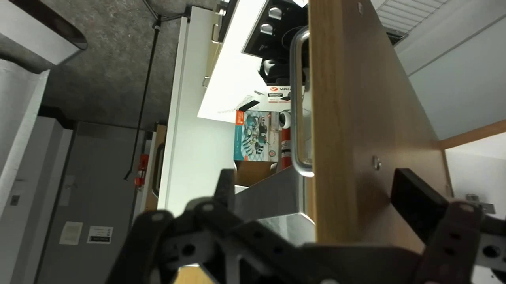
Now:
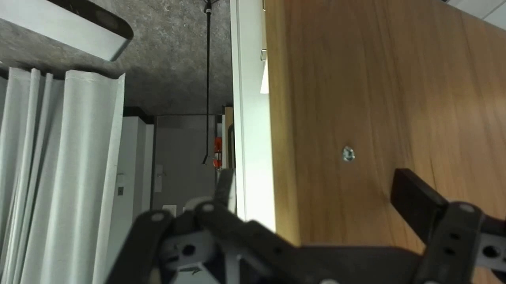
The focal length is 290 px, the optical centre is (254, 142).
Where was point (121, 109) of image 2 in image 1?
[37, 107]
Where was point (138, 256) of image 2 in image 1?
on the gripper
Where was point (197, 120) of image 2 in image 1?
[124, 132]
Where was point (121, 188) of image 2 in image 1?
[16, 197]
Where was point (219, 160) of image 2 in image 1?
[142, 178]
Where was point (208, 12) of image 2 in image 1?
[156, 28]
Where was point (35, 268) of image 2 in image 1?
out of view
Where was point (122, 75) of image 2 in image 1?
[46, 71]
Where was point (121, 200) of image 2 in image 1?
[13, 211]
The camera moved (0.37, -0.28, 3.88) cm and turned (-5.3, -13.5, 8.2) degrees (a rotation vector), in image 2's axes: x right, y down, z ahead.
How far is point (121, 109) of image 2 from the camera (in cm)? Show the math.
Match in image 1: (37, 107)
Lens distortion: small
With the camera's turn undone = (37, 107) rotated by (5.3, 13.5, -8.2) degrees = (123, 109)
Parallax in x = 123 - 121 = 2 px, too small to triangulate
Depth ≈ 274.9 cm
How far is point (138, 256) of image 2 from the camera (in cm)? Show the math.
Match in image 1: it moves with the camera, so can't triangulate
Depth ≈ 8.9 cm
